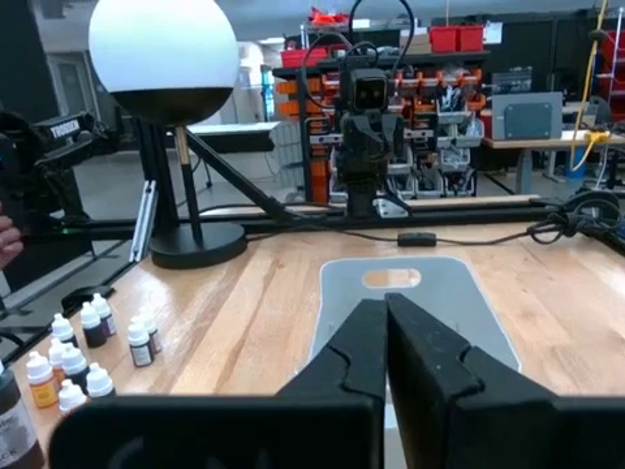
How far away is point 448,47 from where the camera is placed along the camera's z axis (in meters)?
2.038

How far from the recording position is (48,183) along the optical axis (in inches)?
31.65

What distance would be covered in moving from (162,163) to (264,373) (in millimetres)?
488

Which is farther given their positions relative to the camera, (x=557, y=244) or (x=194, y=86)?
(x=557, y=244)

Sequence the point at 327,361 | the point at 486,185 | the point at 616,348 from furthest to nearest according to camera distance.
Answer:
the point at 486,185
the point at 616,348
the point at 327,361

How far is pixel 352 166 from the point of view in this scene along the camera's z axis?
72.5cm

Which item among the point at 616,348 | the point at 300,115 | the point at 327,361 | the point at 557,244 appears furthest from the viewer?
the point at 300,115

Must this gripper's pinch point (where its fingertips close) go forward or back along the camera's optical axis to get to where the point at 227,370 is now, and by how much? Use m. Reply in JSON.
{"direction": "forward", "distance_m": 0.295}

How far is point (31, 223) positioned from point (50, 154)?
132 mm

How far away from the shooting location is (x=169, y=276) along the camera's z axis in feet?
2.059

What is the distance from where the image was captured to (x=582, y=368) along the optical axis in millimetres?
351

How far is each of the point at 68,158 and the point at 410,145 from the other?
5.699 ft

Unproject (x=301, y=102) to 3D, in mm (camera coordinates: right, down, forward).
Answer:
(-59, -765, 2465)

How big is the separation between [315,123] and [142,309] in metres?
2.120

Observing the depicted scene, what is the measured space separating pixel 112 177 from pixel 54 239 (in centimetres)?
439.2

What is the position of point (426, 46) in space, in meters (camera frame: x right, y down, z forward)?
(0.565, -0.929, 2.050)

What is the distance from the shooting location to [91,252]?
128.56 inches

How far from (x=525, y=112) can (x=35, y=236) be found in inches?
82.50

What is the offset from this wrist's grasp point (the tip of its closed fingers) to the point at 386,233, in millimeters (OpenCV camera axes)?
(109, -20, 615)

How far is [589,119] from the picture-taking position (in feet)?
7.392

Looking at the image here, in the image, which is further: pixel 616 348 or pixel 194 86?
pixel 194 86

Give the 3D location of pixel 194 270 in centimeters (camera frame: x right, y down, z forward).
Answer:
(-17.3, 5.3, 64.1)

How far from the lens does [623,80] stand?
3.393 meters

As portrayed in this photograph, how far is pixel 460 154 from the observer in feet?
7.009

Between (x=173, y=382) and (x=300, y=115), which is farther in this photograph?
(x=300, y=115)

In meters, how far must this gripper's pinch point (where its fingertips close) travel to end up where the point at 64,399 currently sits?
0.314

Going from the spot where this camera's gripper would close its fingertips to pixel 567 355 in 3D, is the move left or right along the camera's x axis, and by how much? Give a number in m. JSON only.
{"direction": "right", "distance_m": 0.216}
